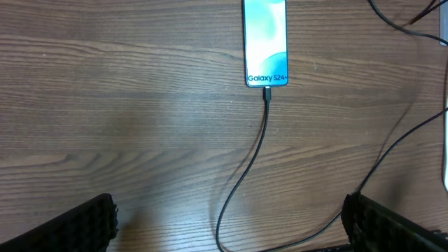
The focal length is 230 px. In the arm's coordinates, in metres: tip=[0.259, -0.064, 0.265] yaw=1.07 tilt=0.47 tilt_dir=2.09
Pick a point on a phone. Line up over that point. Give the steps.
Phone: pixel (264, 11)
Where the gripper would land: (178, 137)
Error right in the picture ≈ 0.136 m
Error up in the picture ≈ 0.206 m
Picture right, in the arm's axes = (cos(yaw), sin(yaw)) = (cos(1.07), sin(1.07)) = (0.480, 0.877)
Picture up, in the arm's axes = (-sin(yaw), cos(yaw)) = (-0.877, 0.480)
Move = error right × picture right + error up × picture up = 0.136 × (0.480, 0.877) + 0.206 × (-0.877, 0.480) = (-0.115, 0.218) m
Goal = tip + move = (0.259, -0.064) + (-0.115, 0.218) = (0.144, 0.154) m
Length of the move = √((-0.115)² + 0.218²) = 0.246 m
Lined up before moving (within 0.02 m)? 0.246 ≥ 0.02, so no
